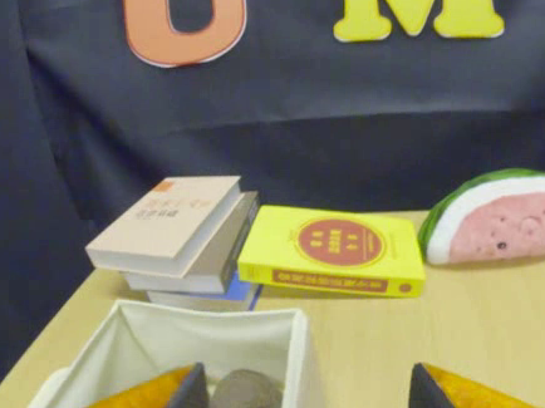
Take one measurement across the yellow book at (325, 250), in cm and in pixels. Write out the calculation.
Real span: about 25.6 cm
Edge pixels: (245, 243), (421, 259)
Apparent span = sqrt((421 - 245)^2 + (259 - 243)^2) = 177 px
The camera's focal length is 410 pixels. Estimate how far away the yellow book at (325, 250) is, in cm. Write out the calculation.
Depth = focal length * real span / apparent span = 410 * 25.6 / 177 = 59.3 cm
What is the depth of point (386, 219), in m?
0.674
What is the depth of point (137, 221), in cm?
59.7
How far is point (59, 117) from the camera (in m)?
0.892
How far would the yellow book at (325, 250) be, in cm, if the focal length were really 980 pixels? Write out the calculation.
Depth = focal length * real span / apparent span = 980 * 25.6 / 177 = 141.7 cm
